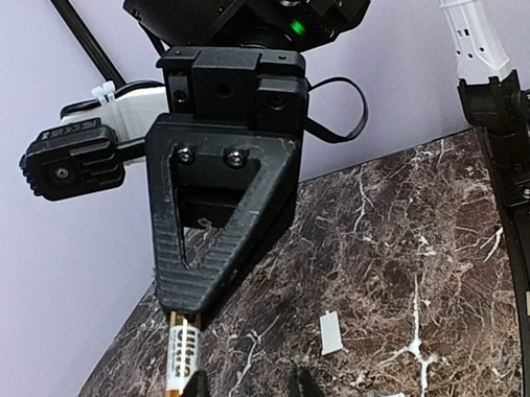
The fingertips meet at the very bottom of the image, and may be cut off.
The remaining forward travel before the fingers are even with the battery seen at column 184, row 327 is 20 mm.
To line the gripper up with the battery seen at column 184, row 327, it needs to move 21 mm to the left.
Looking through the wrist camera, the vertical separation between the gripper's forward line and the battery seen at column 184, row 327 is 3 mm up.
